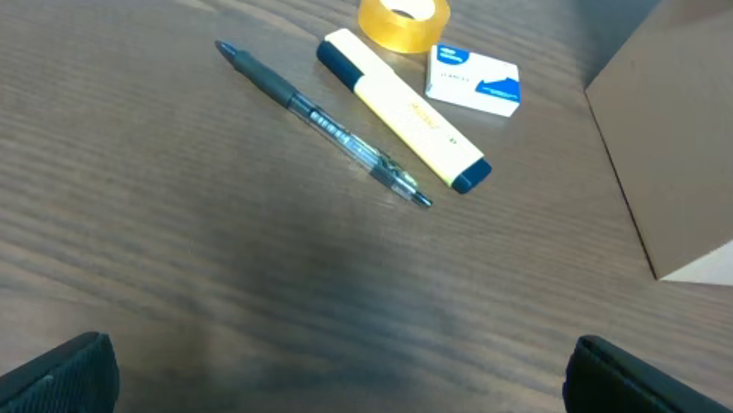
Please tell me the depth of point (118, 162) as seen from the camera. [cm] roughly 21.4 cm
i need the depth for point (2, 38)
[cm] roughly 23.2 cm
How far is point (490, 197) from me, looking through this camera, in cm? roughly 25.9 cm
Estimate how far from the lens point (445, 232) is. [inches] roughly 9.5 in
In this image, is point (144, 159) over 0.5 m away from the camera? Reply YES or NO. NO
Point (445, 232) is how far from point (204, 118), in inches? roughly 5.1 in
